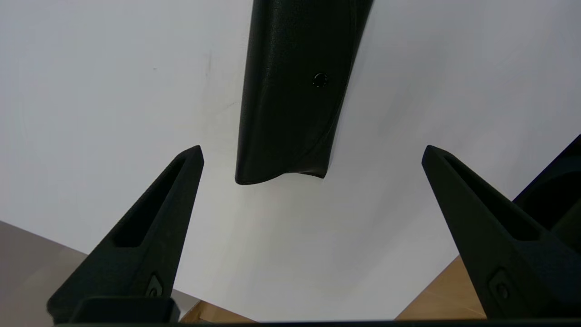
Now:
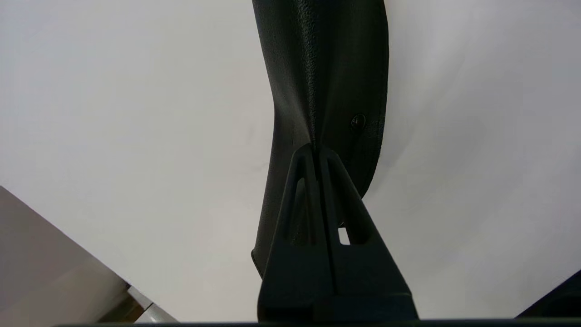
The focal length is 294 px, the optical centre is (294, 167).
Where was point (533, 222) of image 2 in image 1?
[526, 109]
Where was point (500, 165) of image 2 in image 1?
[493, 51]
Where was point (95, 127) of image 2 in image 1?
[14, 90]
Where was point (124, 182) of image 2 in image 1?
[72, 152]
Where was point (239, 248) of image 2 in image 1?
[222, 199]
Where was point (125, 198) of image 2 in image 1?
[79, 170]
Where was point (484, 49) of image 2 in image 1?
out of view
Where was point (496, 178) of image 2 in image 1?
[489, 67]
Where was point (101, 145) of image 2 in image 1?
[30, 112]
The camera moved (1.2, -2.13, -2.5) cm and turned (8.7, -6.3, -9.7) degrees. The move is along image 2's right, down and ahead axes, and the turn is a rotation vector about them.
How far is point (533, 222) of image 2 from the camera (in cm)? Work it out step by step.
Same point in image 1: (526, 109)
Lens distortion: small
Corrected for the turn = (526, 109) rotated by (-8.7, 6.3, 9.7) degrees = (585, 197)
Shift in x = 585 − 533 = 52 px
Pixels from centre = 585 − 294 = 291 px
Depth = (focal length × move right − pixels from centre × move ahead) / shift = (294 × 1.2 − 291 × (-2.5)) / 52 = (352.8 − (-727.5)) / 52 = 1080.3 / 52 = 20.8 cm
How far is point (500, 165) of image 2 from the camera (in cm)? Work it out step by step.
Same point in image 1: (493, 51)
Lens distortion: small
Corrected for the turn = (493, 51) rotated by (-8.7, 6.3, 9.7) degrees = (549, 131)
Shift in x = 549 − 500 = 49 px
Pixels from centre = 549 − 294 = 255 px
Depth = (focal length × move right − pixels from centre × move ahead) / shift = (294 × 1.2 − 255 × (-2.5)) / 49 = (352.8 − (-637.5)) / 49 = 990.3 / 49 = 20.2 cm
